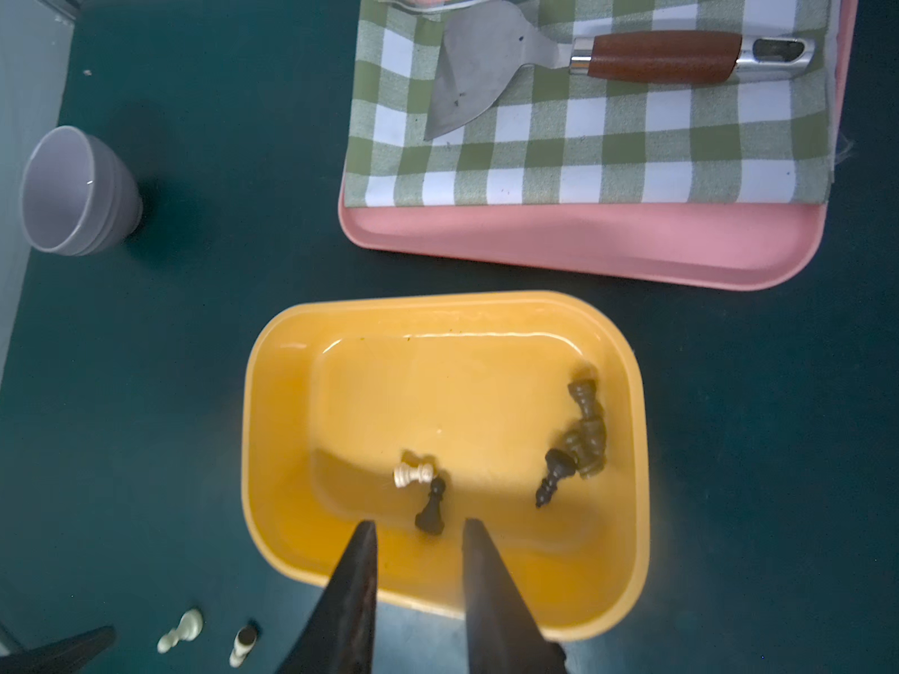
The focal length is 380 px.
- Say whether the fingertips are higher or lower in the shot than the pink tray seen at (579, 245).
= Lower
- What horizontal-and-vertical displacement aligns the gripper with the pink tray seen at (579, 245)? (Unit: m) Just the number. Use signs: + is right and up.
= [0.113, 0.022]
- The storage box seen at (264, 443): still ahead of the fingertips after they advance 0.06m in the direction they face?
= Yes
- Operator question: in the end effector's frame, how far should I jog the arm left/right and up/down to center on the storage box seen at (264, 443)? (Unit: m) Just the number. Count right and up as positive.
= [-0.105, -0.103]
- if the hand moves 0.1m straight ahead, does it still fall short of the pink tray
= Yes
